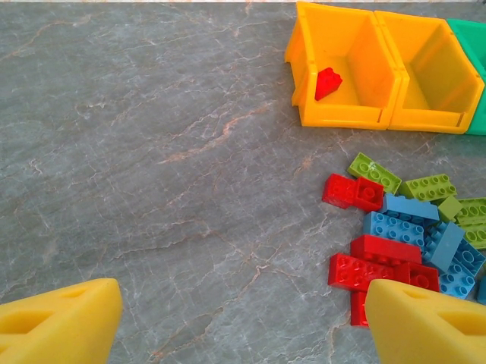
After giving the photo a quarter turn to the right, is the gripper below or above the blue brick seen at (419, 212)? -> above
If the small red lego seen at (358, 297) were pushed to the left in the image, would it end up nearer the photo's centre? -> yes
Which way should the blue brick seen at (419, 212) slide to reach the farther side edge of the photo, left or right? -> left
